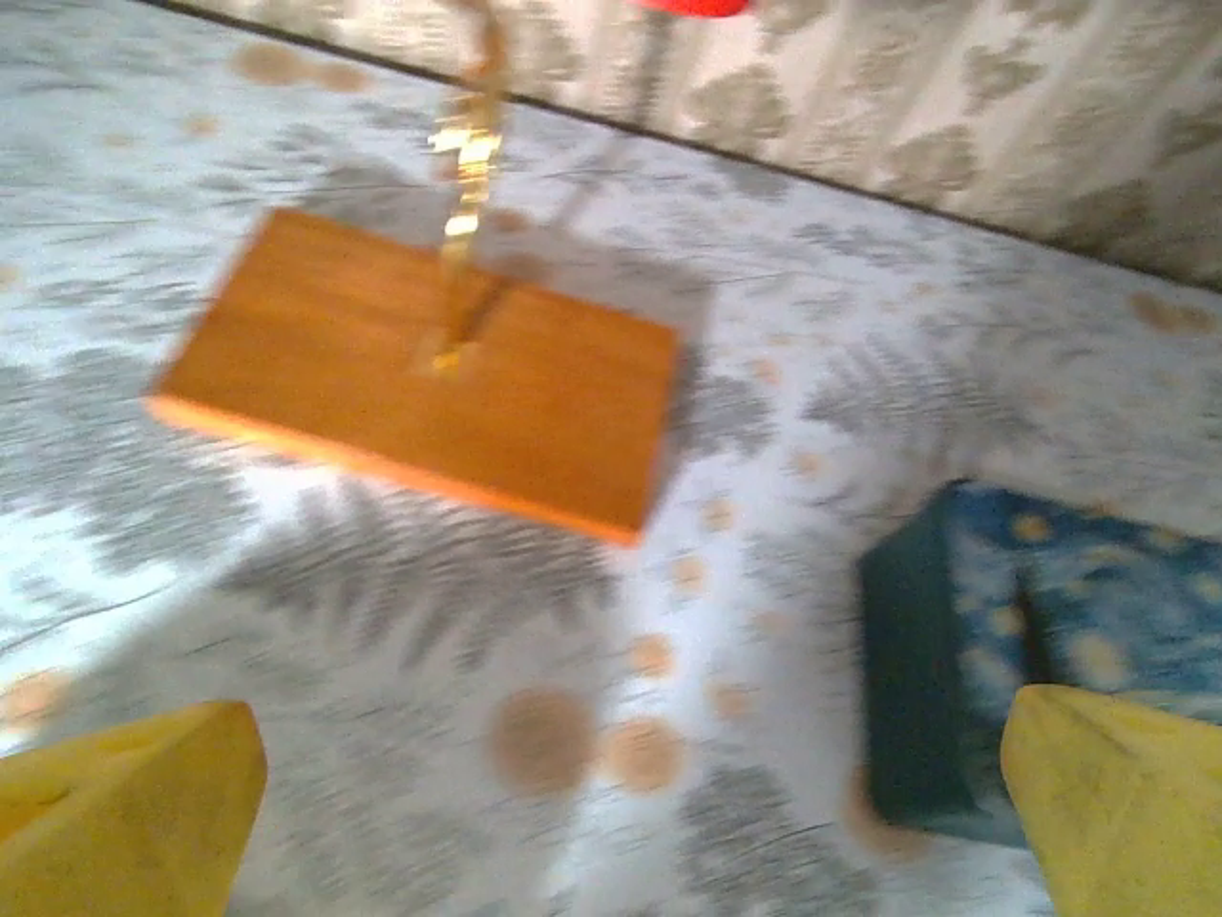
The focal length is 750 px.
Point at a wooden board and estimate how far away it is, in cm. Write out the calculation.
Location: (302, 363)
Opposite edges: (211, 311), (661, 432)
Apparent size = sqrt((661 - 211)^2 + (432 - 311)^2) = 466 px
True size: about 20.7 cm
Distance = focal length * true size / apparent size = 750 * 20.7 / 466 = 33.3 cm
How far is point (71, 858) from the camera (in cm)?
6.4
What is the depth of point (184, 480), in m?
0.302
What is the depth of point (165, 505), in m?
0.296
